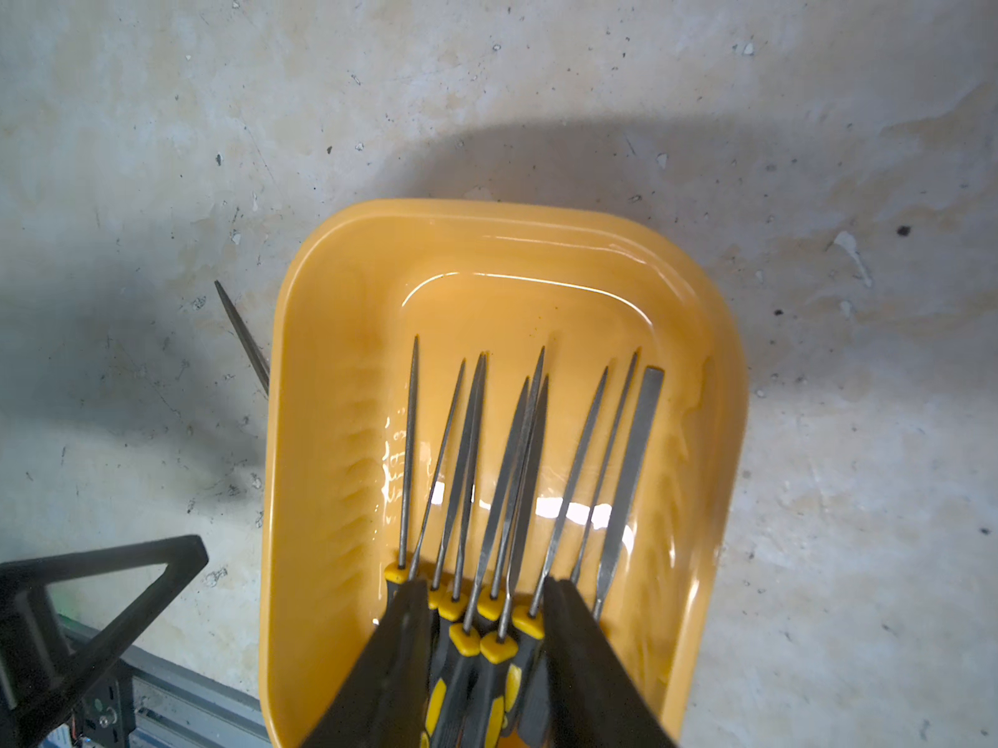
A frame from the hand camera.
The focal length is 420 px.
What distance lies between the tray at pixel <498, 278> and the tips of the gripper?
0.135m
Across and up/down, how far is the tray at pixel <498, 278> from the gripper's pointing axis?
right 0.011m / up 0.034m
